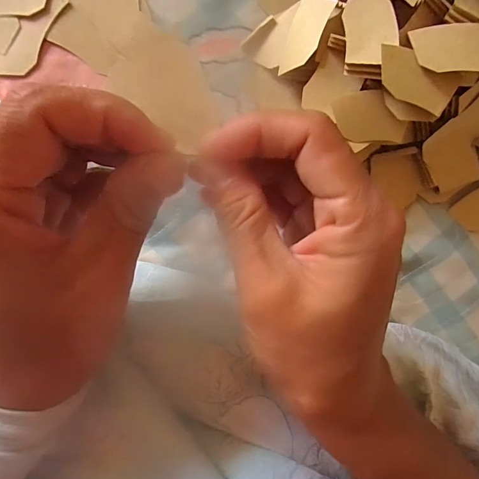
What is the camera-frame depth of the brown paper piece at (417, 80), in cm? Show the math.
Edge pixels: (381, 45), (460, 85)
Physical size across the view ≈ 4.4 cm
Apparent size = sqrt((460 - 381)^2 + (85 - 45)^2) = 89 px
Focal length ≈ 360 px
Distance from the camera = focal length * physical size / apparent size = 360 * 4.4 / 89 = 17.8 cm
